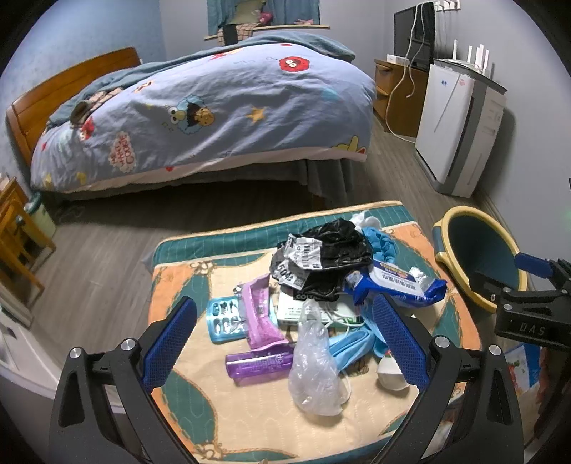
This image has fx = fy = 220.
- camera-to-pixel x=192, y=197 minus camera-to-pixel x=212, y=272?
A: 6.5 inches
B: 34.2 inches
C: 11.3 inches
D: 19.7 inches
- D
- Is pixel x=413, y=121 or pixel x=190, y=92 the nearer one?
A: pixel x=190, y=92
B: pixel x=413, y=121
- A
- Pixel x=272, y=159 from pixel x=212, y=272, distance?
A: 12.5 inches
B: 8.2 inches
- A
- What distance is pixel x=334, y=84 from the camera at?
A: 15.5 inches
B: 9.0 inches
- A
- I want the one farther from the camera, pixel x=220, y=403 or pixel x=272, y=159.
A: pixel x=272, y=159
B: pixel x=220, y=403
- A
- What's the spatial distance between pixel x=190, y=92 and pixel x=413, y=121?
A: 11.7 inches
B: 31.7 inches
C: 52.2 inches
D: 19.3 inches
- C
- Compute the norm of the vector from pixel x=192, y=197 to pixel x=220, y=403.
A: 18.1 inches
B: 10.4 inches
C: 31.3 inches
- C
